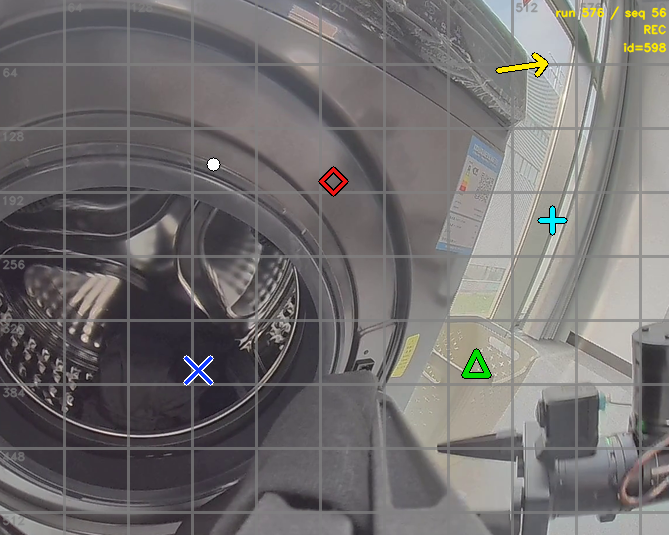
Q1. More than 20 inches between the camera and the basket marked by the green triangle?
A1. yes

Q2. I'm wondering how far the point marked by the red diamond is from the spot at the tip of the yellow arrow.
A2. 76.4 inches

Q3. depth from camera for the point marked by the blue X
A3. 15.0 inches

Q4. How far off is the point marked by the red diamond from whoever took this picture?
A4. 7.9 inches

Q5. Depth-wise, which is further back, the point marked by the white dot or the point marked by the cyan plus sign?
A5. the point marked by the cyan plus sign

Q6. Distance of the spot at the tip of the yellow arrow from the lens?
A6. 49.2 inches

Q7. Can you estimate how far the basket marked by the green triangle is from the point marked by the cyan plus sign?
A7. 48.4 inches

